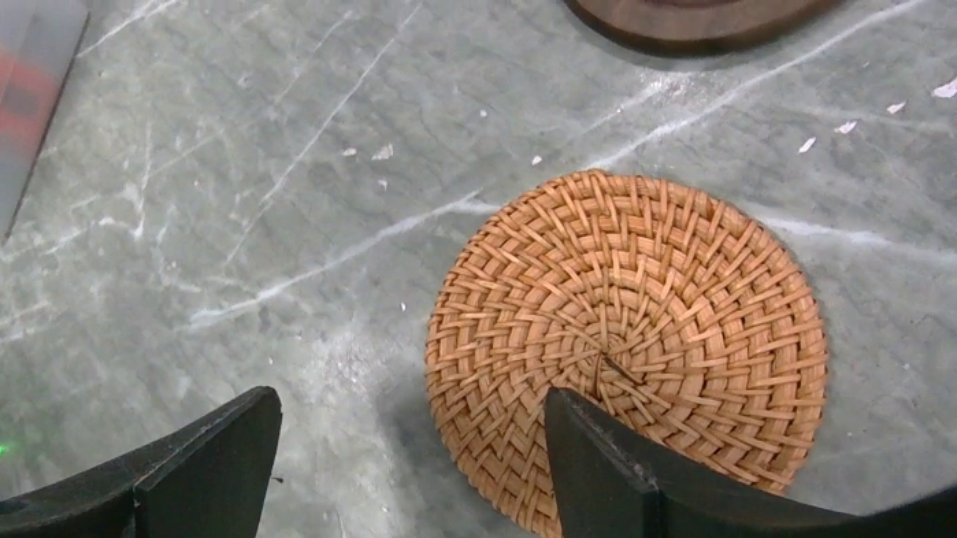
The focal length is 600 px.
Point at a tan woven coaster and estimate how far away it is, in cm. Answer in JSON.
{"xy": [626, 295], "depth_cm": 15.2}
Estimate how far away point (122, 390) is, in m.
0.221
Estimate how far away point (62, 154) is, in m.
0.248
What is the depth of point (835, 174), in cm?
14.2
